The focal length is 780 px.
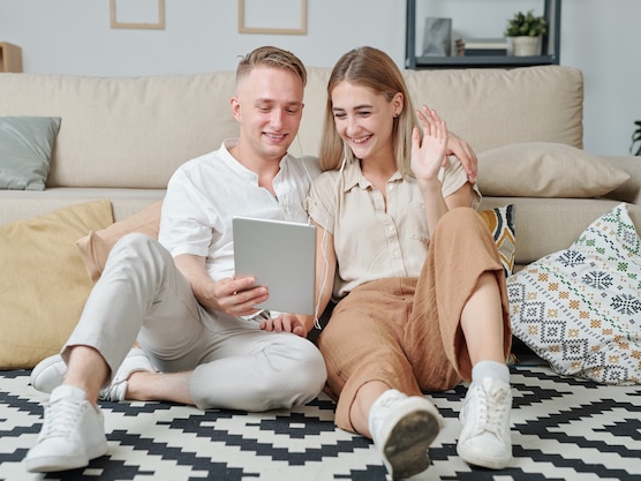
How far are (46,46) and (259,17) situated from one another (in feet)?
3.60

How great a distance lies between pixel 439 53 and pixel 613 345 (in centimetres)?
236

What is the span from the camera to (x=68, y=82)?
2.83m

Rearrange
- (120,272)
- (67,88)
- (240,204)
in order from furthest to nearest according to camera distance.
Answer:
(67,88) > (240,204) > (120,272)

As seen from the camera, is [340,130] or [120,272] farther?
[340,130]

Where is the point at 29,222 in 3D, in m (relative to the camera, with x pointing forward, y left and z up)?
(2.09, 0.79, 0.05)

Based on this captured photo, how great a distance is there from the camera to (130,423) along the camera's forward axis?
150 cm

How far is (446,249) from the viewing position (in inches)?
58.5

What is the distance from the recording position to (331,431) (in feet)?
4.89

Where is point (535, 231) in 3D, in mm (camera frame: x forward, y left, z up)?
(2169, -595, 26)

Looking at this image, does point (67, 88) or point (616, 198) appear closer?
point (616, 198)

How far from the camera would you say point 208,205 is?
5.62 feet

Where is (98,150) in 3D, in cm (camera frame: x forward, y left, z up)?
(271, 77, 31)

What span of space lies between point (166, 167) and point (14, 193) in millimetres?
525

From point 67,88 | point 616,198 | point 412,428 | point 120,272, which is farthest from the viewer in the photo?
point 67,88

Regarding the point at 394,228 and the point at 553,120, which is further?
the point at 553,120

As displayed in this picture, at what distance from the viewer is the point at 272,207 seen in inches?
69.4

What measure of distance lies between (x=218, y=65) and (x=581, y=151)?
2.22 m

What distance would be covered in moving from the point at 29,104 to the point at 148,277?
1630 mm

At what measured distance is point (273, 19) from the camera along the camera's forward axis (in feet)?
13.1

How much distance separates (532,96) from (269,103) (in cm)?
131

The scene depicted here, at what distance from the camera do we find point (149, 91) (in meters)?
2.81

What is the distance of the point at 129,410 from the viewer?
5.23ft
